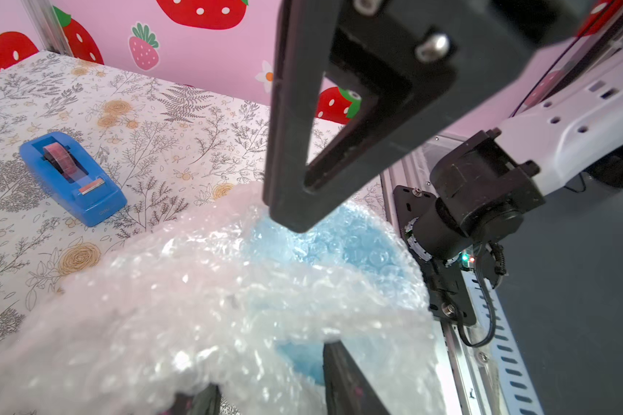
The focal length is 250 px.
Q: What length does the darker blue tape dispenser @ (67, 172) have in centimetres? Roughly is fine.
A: about 12 centimetres
